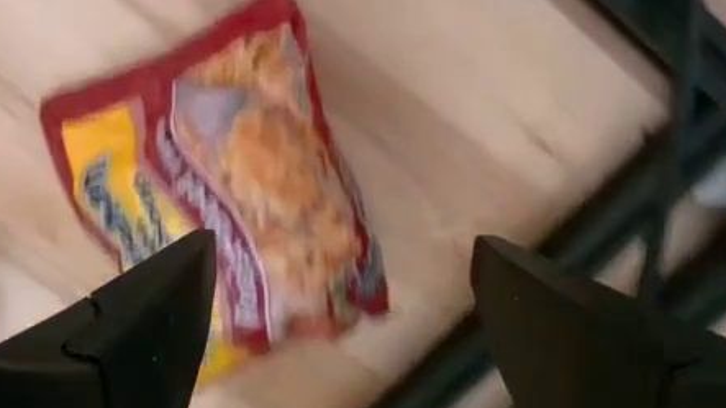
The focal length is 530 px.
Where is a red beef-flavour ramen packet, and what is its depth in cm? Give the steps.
Pixel: (192, 146)
Endpoints: (162, 56), (291, 335)
Apparent span = sqrt((291 - 162)^2 + (335 - 56)^2) = 307 px
Physical span: about 11.7 cm
Depth = focal length * physical span / apparent span = 530 * 11.7 / 307 = 20.2 cm
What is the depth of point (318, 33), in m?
0.213
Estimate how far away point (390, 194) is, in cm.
23.0
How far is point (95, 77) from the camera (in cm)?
22.3
